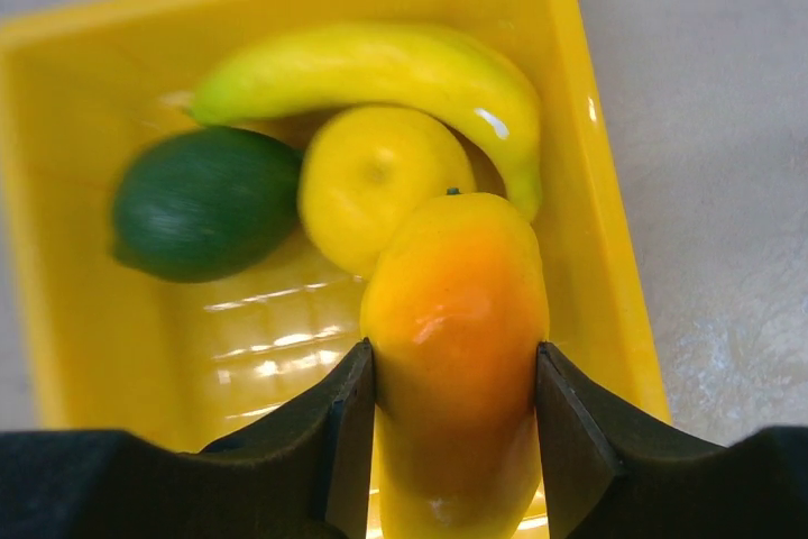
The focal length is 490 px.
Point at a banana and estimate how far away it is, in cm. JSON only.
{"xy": [418, 66], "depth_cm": 18.8}
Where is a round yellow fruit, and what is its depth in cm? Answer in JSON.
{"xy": [384, 162], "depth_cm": 18.3}
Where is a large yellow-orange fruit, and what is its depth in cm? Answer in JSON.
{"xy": [453, 314], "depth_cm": 12.6}
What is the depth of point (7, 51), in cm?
19.8
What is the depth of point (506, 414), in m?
0.133
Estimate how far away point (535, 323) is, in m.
0.139
